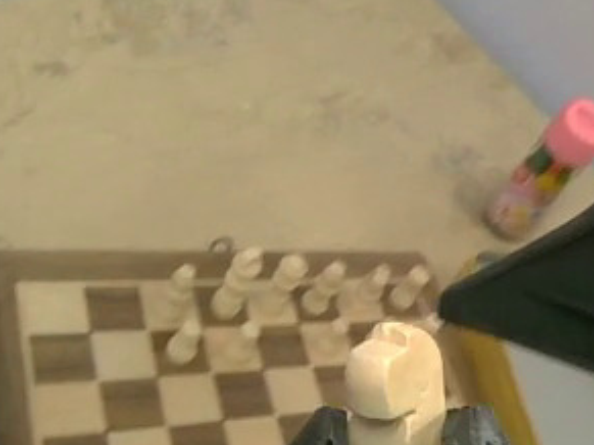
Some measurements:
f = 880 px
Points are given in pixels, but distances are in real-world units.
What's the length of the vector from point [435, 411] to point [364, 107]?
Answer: 0.620 m
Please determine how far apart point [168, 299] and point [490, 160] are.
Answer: 0.362 m
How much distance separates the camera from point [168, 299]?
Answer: 0.508 m
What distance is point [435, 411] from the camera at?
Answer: 0.136 m
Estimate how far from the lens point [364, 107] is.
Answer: 0.742 m
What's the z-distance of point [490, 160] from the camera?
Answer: 0.761 m
